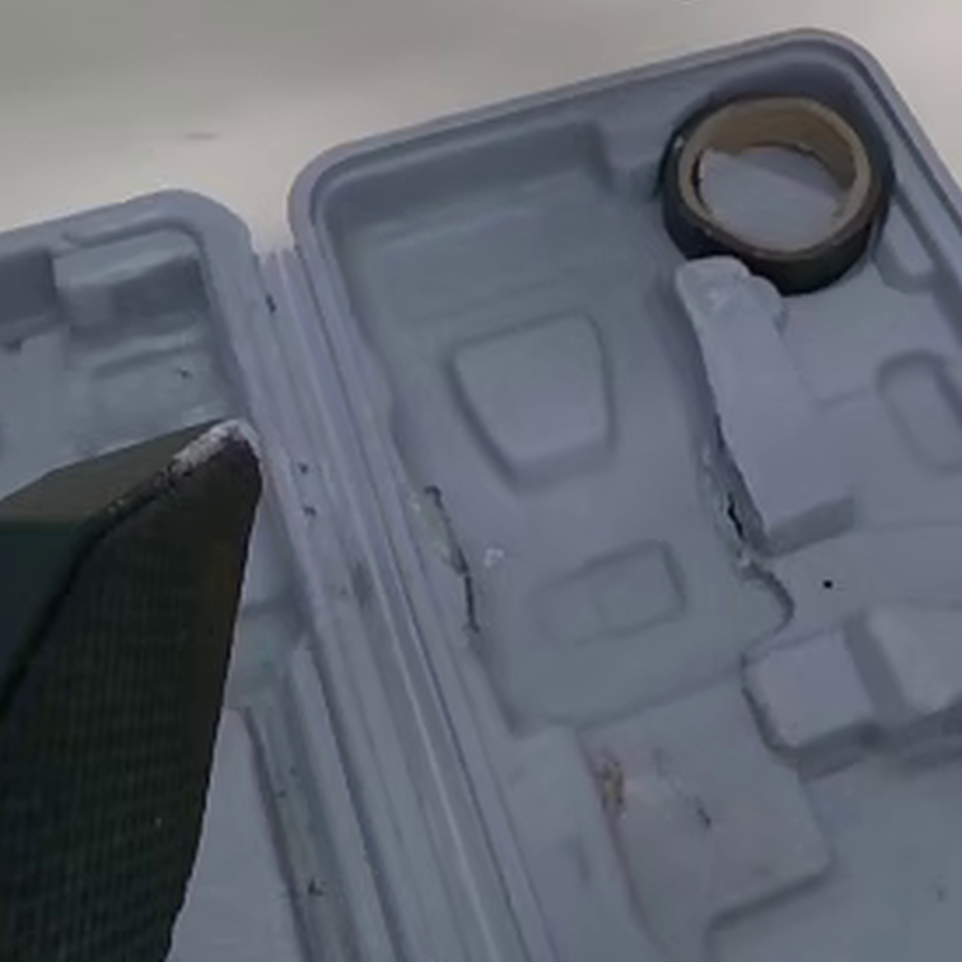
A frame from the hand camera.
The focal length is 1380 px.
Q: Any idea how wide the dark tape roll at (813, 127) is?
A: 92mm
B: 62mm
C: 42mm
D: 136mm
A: C
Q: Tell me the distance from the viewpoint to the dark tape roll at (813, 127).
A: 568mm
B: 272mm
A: B
